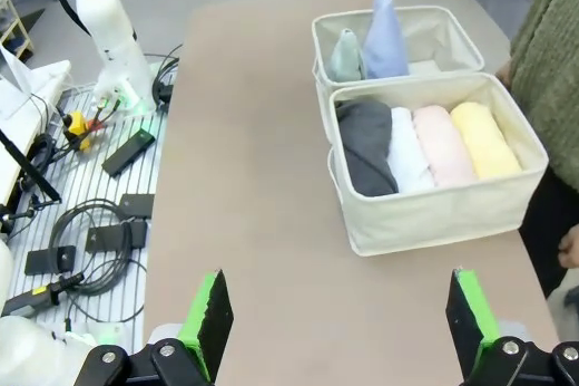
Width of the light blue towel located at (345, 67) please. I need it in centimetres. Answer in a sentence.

I'd estimate 5.0 centimeters.

